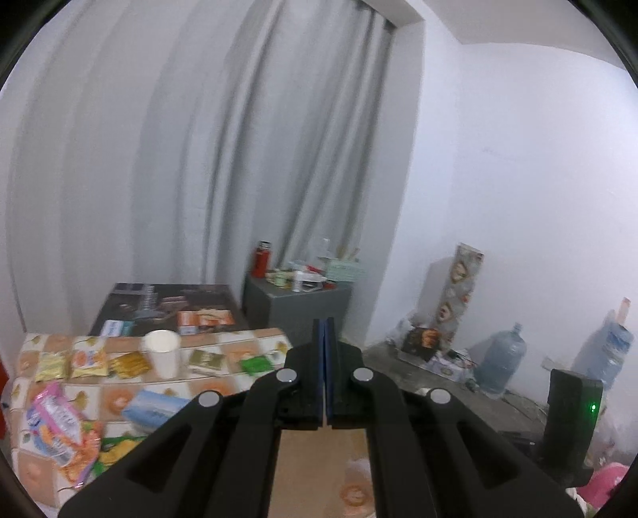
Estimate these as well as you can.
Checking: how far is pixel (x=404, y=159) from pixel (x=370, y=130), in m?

0.36 m.

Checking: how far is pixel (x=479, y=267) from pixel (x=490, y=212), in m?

0.40 m.

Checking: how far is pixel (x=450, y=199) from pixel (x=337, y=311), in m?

1.14 m.

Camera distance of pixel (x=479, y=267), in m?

1.30 m.

